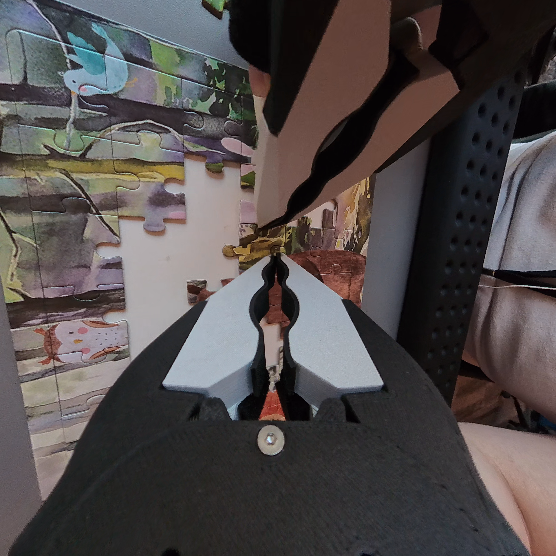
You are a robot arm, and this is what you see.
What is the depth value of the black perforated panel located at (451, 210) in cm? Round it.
20cm
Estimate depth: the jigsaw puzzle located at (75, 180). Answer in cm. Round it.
11cm
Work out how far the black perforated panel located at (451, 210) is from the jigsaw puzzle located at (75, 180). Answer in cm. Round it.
26cm
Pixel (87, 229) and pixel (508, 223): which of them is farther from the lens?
Pixel (508, 223)
